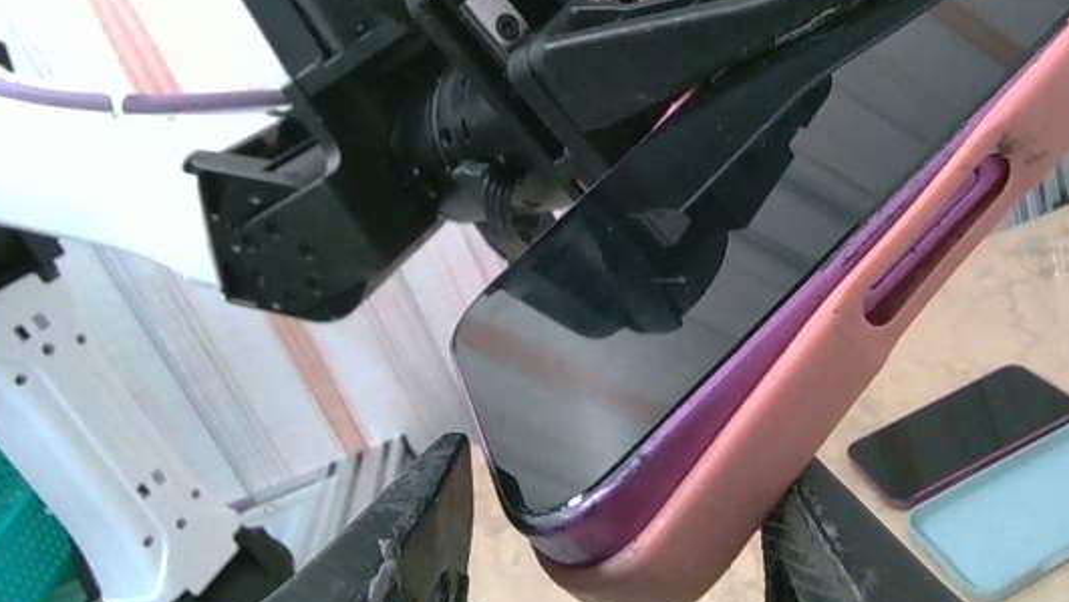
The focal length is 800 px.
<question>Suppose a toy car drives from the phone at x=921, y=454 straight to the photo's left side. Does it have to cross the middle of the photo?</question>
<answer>yes</answer>
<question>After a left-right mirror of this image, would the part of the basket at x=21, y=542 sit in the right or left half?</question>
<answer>right</answer>
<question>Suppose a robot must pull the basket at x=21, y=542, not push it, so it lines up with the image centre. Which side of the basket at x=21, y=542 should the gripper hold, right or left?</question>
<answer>right</answer>
